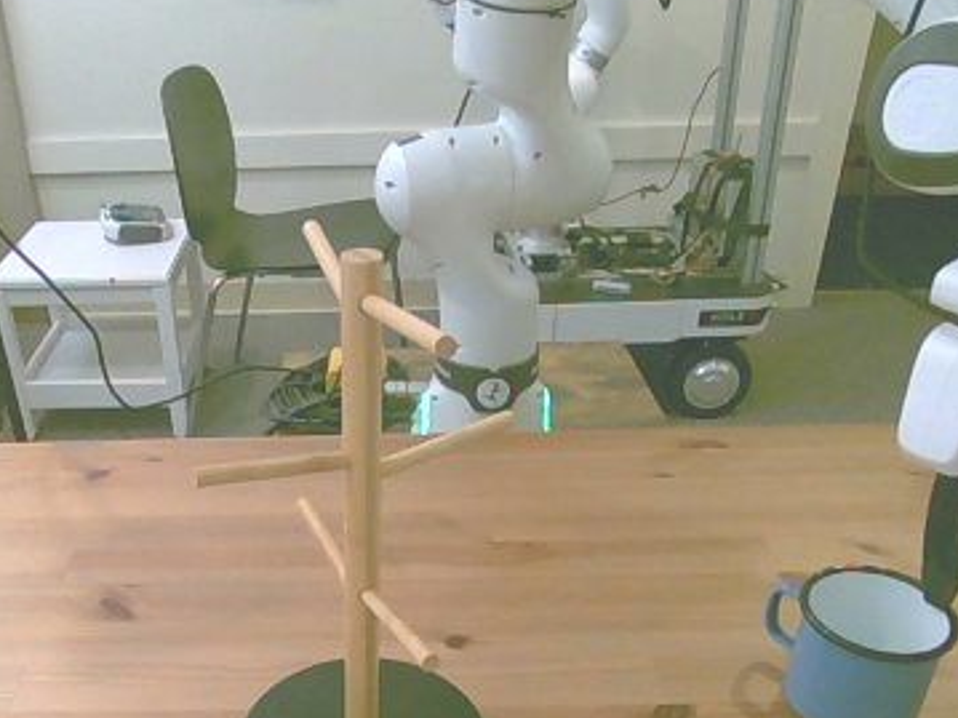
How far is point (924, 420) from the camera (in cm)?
55.8
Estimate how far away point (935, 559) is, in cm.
61.8
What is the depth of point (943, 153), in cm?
56.6
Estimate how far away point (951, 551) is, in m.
0.606
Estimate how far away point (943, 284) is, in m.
0.552
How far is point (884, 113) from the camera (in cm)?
59.5
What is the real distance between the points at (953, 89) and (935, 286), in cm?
10.5
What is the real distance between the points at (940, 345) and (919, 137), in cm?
12.2
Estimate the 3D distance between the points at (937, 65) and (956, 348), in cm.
15.6
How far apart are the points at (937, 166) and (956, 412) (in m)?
0.141
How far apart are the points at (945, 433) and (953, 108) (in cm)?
17.4
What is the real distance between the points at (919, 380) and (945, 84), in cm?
15.9
